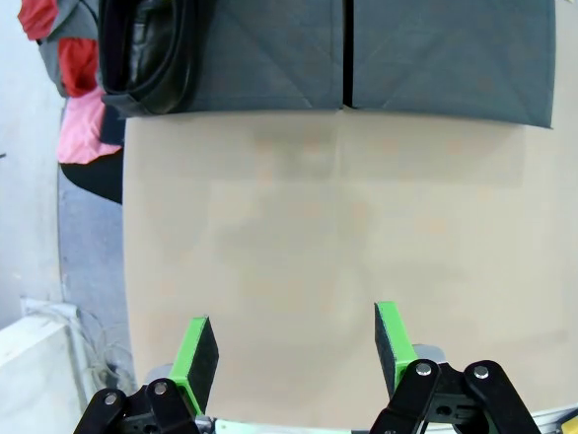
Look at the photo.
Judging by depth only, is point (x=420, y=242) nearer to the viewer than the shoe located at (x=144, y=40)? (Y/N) N
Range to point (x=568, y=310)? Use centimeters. 37.1 cm
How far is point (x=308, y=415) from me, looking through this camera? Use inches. 16.1 in
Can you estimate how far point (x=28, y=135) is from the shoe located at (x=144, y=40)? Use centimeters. 152.2 cm
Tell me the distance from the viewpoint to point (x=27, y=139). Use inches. 51.8 in
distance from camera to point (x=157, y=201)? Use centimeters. 39.1 cm
